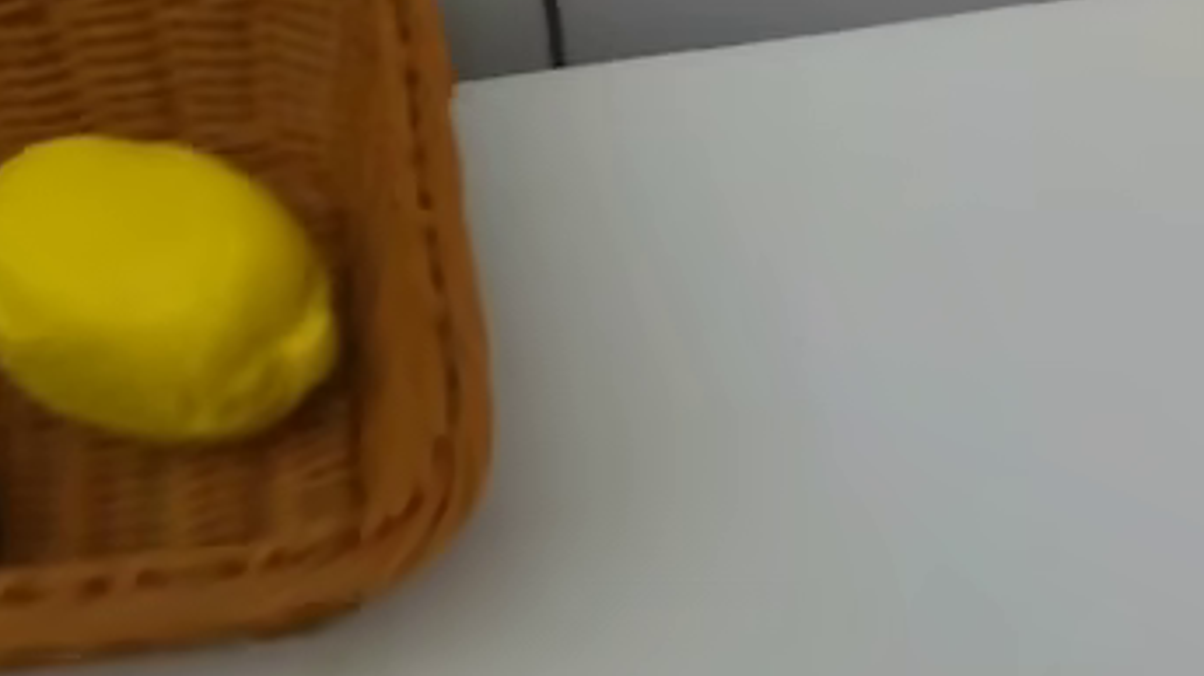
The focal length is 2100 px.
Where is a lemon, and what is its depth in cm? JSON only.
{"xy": [148, 288], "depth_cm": 44.1}
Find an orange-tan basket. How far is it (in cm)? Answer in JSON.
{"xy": [428, 288], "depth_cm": 44.4}
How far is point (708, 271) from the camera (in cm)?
52.9
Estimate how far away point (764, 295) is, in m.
0.523
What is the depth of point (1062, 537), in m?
0.480
